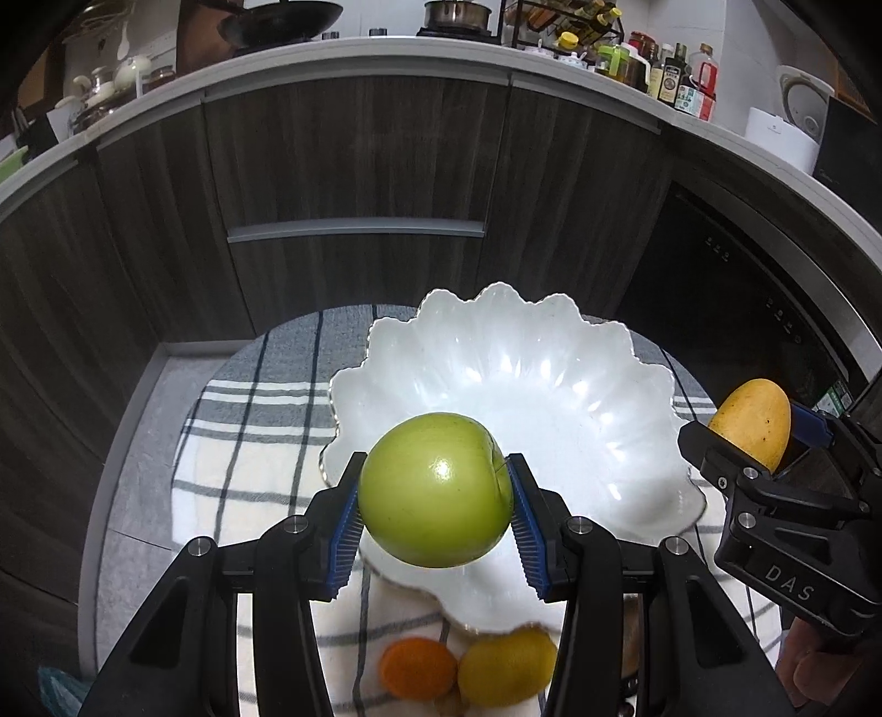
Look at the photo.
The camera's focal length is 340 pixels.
From the lemon located at column 512, row 661 to the green apple located at column 436, row 483 it is 144 mm.
The width of the green apple is 42 mm.
In the comparison between the lemon located at column 512, row 661 and the green apple, the closer to the camera is the green apple.
